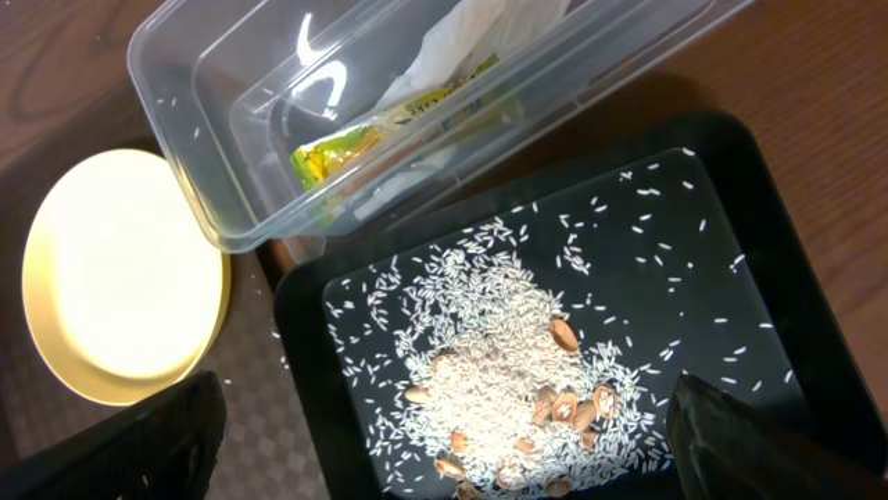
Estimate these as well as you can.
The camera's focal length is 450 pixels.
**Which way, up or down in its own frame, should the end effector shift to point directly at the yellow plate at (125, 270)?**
Go down.

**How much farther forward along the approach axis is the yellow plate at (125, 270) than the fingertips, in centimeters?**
Something like 23.3 centimeters.

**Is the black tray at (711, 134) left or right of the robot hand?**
Hmm, right.

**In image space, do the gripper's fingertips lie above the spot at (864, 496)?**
Yes.

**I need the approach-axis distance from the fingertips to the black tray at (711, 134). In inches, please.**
6.2 inches more.

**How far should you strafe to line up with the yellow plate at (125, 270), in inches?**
It comes to 9.6 inches left.

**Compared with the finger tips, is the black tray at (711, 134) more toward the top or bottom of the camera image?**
The black tray at (711, 134) is closer to the top edge than the finger tips.

